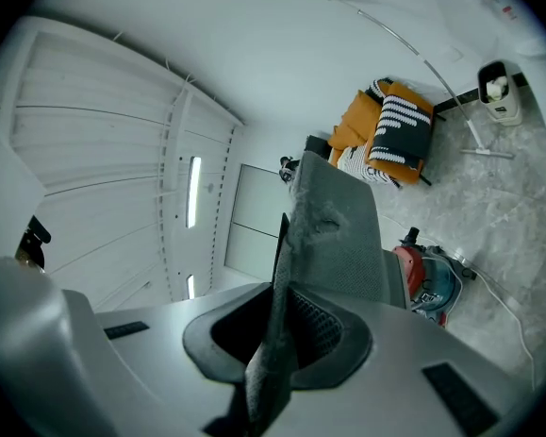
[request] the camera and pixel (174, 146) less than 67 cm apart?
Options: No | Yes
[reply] No
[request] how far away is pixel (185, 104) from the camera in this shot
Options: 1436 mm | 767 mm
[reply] 1436 mm
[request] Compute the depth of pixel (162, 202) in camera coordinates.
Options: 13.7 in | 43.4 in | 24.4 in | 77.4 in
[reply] 77.4 in
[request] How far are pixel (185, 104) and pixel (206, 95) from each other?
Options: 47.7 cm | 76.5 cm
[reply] 47.7 cm
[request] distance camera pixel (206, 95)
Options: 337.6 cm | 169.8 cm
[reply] 169.8 cm
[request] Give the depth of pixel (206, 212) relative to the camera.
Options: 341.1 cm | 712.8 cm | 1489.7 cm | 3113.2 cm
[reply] 341.1 cm
